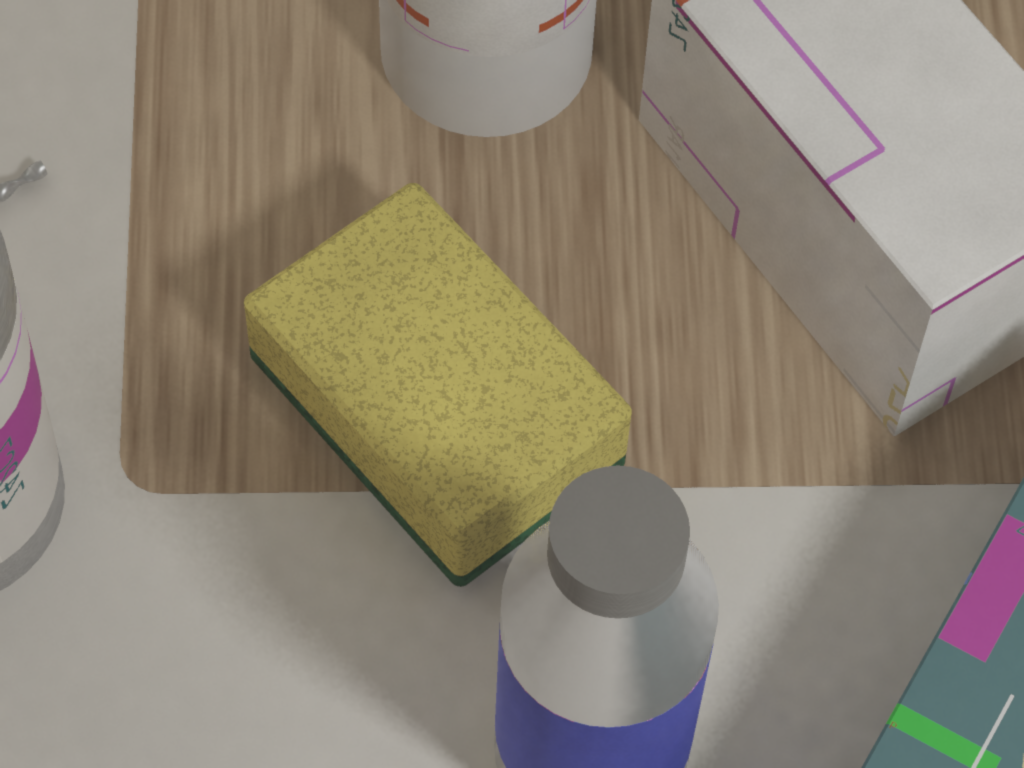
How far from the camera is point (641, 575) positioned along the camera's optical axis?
630mm

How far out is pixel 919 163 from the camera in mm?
748

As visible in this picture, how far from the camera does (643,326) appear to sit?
0.81m

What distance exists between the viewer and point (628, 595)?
24.75 inches

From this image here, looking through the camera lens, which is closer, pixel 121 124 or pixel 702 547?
pixel 702 547

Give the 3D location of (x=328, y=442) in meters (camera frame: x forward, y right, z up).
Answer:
(0.785, -0.048, -0.015)

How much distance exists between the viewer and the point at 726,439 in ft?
2.60

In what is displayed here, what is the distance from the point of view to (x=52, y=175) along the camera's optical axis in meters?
0.82

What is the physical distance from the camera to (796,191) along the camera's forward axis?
76.5cm

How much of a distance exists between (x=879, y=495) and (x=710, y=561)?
49 mm

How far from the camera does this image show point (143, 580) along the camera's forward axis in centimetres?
76.9

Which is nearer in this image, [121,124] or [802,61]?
[802,61]

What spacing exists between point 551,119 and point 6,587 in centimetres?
20.1

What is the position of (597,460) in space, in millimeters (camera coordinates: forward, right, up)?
(767, 22, -20)

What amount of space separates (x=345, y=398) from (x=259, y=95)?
11.9 centimetres

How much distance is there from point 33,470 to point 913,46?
0.810 feet

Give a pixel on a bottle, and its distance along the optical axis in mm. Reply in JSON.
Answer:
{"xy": [605, 630], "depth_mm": 645}

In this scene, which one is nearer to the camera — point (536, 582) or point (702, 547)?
point (536, 582)
